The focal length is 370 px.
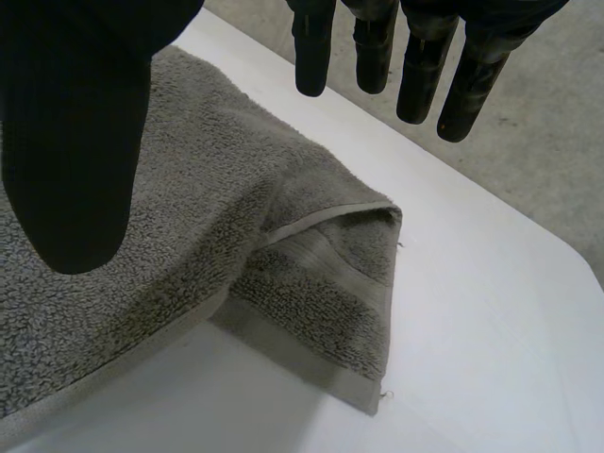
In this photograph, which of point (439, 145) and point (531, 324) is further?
point (439, 145)

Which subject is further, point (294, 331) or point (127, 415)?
point (294, 331)

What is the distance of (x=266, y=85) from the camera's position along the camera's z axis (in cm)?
52.6

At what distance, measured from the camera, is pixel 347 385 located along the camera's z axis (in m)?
0.191

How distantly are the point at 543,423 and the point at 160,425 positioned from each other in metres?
0.237

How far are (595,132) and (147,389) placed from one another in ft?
2.241

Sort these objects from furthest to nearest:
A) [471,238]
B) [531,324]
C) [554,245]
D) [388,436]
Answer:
[554,245], [471,238], [531,324], [388,436]

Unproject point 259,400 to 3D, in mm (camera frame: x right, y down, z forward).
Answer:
(-18, 79, 164)

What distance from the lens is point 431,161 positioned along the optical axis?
618 mm

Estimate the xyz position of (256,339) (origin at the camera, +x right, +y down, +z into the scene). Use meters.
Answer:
(-0.022, 0.059, 0.189)

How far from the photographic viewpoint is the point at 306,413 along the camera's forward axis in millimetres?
169

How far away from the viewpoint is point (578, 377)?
11.74 inches

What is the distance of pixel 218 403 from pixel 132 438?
35 mm

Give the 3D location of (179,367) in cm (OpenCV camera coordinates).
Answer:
(-5.1, 6.2, 16.0)

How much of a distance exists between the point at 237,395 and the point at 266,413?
0.049 ft

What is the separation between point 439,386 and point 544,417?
0.279 feet

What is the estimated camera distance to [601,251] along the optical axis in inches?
24.05

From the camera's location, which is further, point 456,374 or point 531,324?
point 531,324

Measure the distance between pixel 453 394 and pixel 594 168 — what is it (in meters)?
0.543

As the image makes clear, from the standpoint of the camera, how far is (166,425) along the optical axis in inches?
5.49

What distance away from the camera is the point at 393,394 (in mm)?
201

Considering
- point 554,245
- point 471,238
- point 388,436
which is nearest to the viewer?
point 388,436

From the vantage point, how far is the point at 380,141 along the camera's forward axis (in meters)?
0.568
